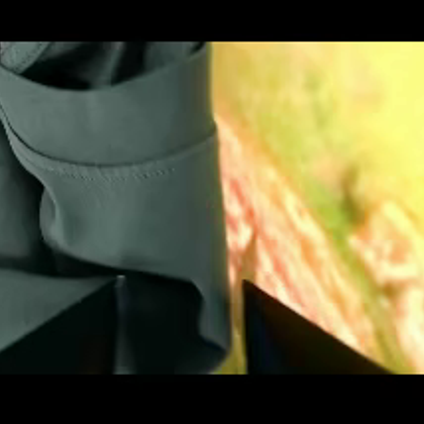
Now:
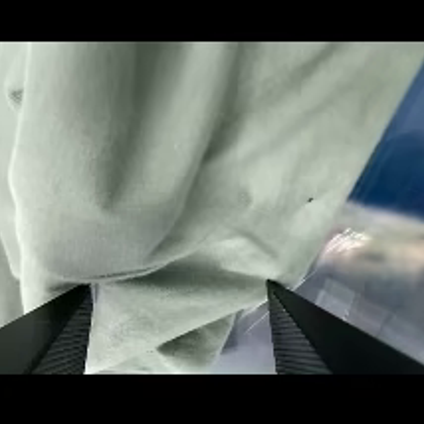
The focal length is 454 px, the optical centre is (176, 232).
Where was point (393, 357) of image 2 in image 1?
on the gripper
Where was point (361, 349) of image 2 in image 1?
on the gripper
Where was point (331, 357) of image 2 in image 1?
on the gripper
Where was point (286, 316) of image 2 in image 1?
on the gripper
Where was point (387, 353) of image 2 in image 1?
on the gripper
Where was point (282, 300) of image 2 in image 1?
on the gripper
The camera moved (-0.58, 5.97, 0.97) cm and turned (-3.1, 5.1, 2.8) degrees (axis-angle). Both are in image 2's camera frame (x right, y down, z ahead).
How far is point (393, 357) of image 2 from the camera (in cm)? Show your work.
Same point in image 1: it moves with the camera, so can't triangulate
Depth ≈ 11.0 cm
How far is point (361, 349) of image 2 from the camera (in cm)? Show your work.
Same point in image 1: it moves with the camera, so can't triangulate
Depth ≈ 11.4 cm
